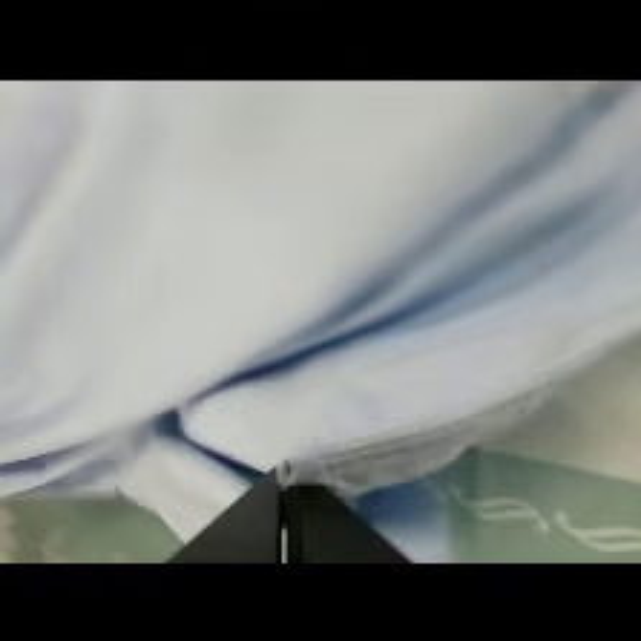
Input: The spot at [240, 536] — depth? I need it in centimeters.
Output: Close to 13.9 cm.
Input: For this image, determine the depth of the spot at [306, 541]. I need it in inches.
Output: Its depth is about 5.9 in.
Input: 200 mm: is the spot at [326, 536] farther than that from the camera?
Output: No.
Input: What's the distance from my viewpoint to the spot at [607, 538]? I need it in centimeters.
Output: 20.7 cm, roughly.
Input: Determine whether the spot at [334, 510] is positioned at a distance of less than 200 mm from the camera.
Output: Yes.
